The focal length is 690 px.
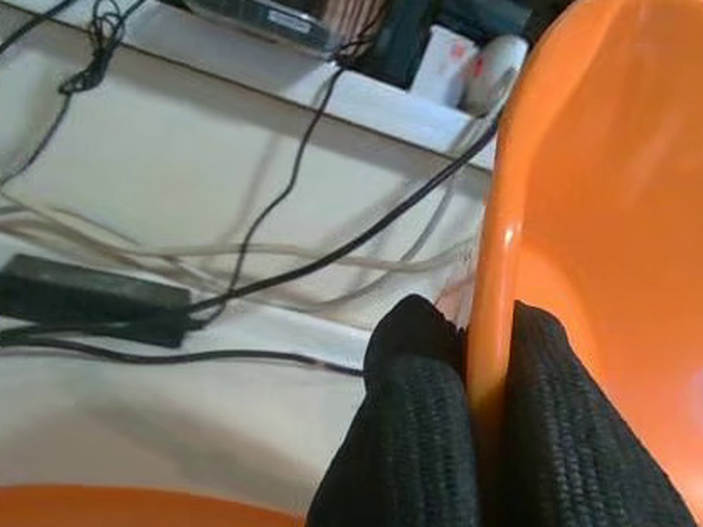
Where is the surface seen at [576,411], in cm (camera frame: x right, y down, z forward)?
(2.2, 1.5, 6.5)

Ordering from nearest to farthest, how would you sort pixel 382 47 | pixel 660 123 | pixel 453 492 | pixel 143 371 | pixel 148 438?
pixel 453 492, pixel 660 123, pixel 148 438, pixel 143 371, pixel 382 47

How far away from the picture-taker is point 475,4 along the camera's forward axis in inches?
23.43

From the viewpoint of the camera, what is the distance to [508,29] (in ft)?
1.945

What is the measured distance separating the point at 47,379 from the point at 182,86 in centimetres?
24.2

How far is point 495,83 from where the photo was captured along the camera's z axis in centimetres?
55.7

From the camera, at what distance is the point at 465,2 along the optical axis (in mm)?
595

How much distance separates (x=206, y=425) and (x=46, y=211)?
227 mm

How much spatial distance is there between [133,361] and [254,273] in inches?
4.74

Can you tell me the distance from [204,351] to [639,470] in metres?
0.497

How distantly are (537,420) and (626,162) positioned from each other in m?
0.127

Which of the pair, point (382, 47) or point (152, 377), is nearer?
point (152, 377)

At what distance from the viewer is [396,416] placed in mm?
64

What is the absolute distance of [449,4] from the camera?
0.596 metres

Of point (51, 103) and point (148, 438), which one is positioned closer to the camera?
point (148, 438)

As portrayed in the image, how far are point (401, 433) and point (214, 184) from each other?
511mm

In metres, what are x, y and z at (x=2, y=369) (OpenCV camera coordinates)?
(-0.212, 0.065, 0.424)

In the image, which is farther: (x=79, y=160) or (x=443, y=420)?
(x=79, y=160)

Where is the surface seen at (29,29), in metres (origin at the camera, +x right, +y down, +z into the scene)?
(-0.234, -0.170, 0.515)

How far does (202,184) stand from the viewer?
554 mm

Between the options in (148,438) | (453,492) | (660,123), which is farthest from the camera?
(148,438)

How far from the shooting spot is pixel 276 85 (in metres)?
0.530

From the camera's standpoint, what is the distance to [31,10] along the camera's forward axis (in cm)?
50.6
